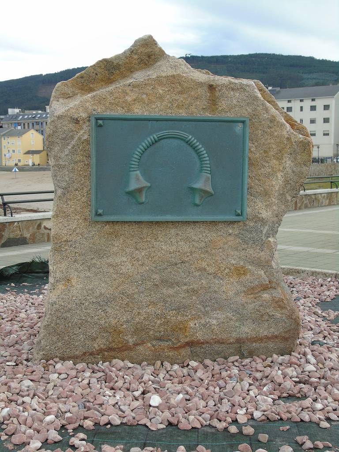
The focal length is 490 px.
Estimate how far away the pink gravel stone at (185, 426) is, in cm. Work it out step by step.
Edges: (177, 426), (191, 426)
Real size: about 7.5 cm
Apparent size = 191 - 177 = 14 px
Distance from the camera = focal length * real size / apparent size = 490 * 7.5 / 14 = 262.5 cm
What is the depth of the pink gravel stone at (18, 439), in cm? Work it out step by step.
Edges: (10, 438), (26, 438)
Real size: about 7.9 cm
Apparent size = 26 - 10 = 16 px
Distance from the camera = focal length * real size / apparent size = 490 * 7.9 / 16 = 241.9 cm
